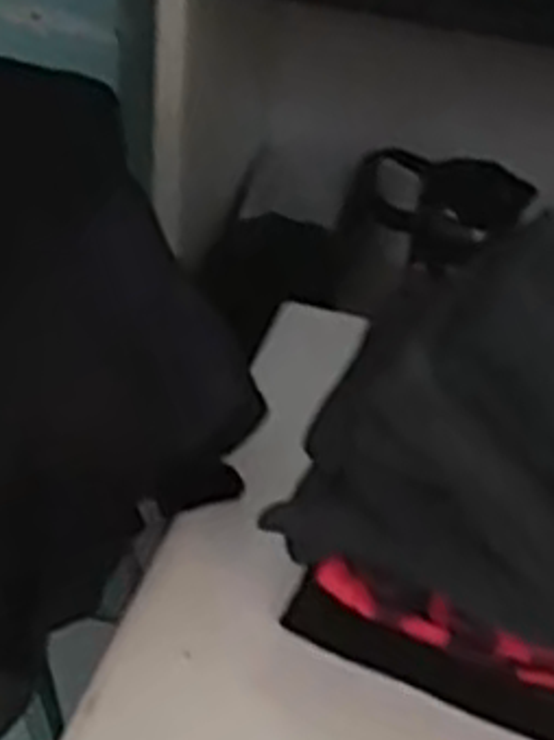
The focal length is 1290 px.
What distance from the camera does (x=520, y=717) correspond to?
652mm

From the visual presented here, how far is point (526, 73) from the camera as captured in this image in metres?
0.94

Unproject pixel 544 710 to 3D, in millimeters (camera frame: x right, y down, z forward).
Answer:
(132, 167, 644)

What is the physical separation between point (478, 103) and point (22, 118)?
1.224ft

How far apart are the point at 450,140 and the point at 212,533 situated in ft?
1.51

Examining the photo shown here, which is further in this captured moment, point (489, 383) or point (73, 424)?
point (73, 424)

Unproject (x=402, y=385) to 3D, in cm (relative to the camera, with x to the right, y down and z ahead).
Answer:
(5.9, 0.7, 60.7)

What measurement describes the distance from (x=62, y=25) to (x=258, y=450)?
487 mm

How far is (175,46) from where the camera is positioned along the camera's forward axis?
2.789 feet

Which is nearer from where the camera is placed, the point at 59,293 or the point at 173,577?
the point at 173,577

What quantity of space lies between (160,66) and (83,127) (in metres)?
0.07

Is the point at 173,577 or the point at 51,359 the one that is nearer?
the point at 173,577

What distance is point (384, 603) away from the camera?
0.67 metres

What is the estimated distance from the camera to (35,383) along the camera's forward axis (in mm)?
916

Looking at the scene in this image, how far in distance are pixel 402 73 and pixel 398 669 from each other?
0.48 m

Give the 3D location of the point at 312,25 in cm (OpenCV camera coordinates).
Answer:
(2.5, -24.0, 88.3)

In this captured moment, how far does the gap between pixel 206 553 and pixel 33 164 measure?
0.937 ft

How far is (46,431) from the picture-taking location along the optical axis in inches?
37.37

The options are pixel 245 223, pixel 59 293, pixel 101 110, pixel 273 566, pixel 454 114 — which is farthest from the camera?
pixel 245 223

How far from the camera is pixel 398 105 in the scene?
39.53 inches

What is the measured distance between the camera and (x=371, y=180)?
1.04 metres

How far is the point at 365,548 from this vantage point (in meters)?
0.66

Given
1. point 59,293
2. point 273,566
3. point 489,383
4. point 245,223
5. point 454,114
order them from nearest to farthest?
point 489,383, point 273,566, point 59,293, point 454,114, point 245,223
